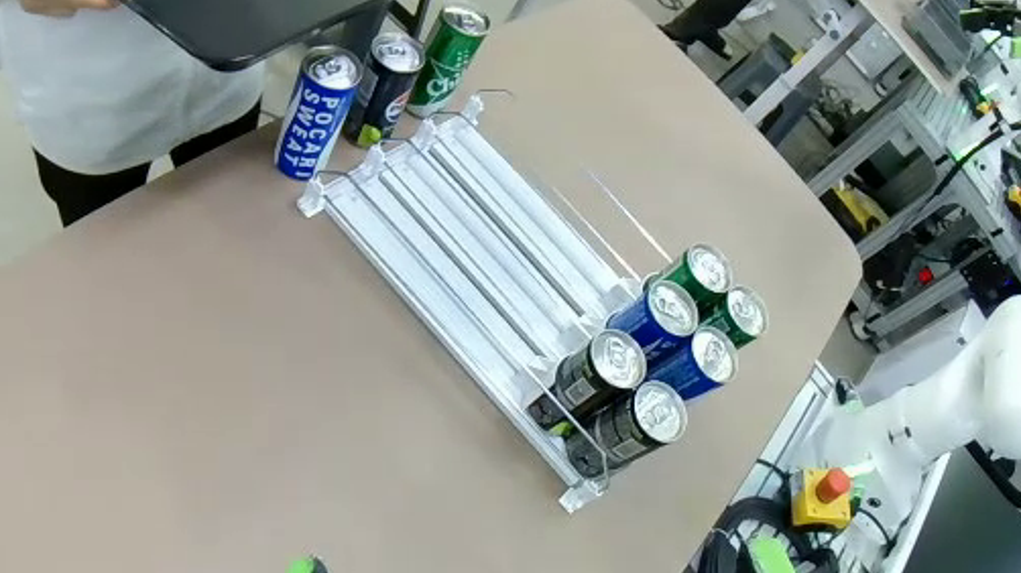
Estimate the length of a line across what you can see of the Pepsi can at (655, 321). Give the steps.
Real size ≈ 6.0 cm
Edges: (637, 340), (686, 291)
Size in the image = √((686 − 637)² + (340 − 291)²) = 69 px
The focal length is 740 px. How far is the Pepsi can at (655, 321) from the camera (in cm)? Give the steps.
Distance = focal length × real size ÷ size in the image = 740 × 6.0 ÷ 69 = 64.3 cm
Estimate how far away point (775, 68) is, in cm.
226.4
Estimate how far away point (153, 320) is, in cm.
56.2
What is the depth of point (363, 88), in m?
0.67
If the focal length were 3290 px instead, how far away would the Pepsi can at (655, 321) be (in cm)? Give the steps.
Distance = focal length × real size ÷ size in the image = 3290 × 6.0 ÷ 69 = 286.1 cm
